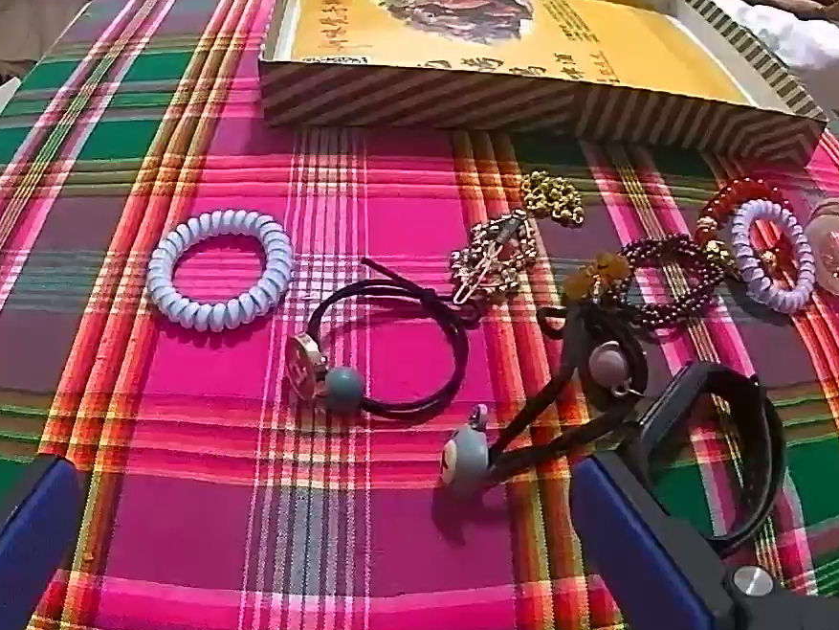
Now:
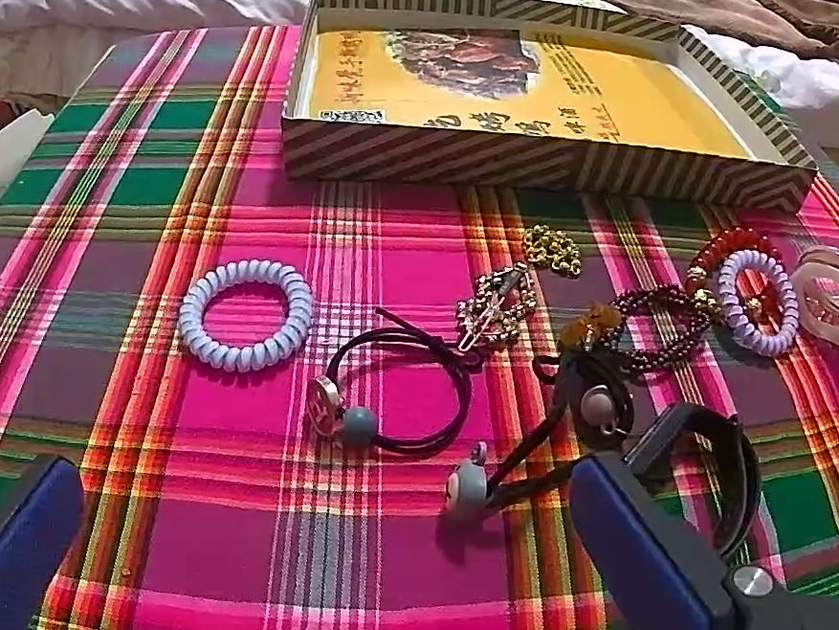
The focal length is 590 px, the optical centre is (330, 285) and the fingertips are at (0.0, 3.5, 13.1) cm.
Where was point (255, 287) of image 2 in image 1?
[231, 240]
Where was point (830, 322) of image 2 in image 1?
out of view
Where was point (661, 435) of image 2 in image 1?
[678, 397]
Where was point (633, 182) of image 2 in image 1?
[636, 129]
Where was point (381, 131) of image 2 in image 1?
[366, 72]
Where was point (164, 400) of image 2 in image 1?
[130, 364]
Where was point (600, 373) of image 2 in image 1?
[610, 328]
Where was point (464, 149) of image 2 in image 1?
[455, 92]
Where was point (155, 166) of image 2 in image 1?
[127, 118]
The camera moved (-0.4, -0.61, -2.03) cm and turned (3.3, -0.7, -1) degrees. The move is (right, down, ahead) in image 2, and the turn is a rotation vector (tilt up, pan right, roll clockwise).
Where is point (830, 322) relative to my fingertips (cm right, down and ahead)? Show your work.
Match in image 1: out of view, so can't triangulate
Depth by eye ≈ 21.3 cm
Right of the camera ≈ 24.8 cm
Down from the camera ≈ 1.8 cm
From the fingertips = (right, down, depth) - fingertips = (24.8, 1.8, 21.3) - (0.0, 3.5, 13.1) = (24.8, -1.7, 8.2) cm
Between the fingers? no
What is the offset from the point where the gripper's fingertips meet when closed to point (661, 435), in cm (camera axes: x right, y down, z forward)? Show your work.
Match in image 1: (678, 397)
Lens distortion: noticeable, but triangulation still works here
Corrected for the turn = (678, 397) rotated by (-3.3, 0.7, 1) degrees = (690, 440)
Shift in x = 690 - 661 = 29 px
Pixels from centre = 690 - 330 = 360 px
Depth = (focal length · move right - pixels from centre · move ahead) / shift = (590 · (-0.4) - 360 · (-2.03)) / 29 = (-236 - (-730.8)) / 29 = 494.8 / 29 = 17.1 cm
Right of the camera ≈ 11.1 cm
Down from the camera ≈ 5.0 cm
From the fingertips = (right, down, depth) - fingertips = (11.1, 5.0, 17.1) - (0.0, 3.5, 13.1) = (11.1, 1.5, 4.0) cm
Between the fingers? no
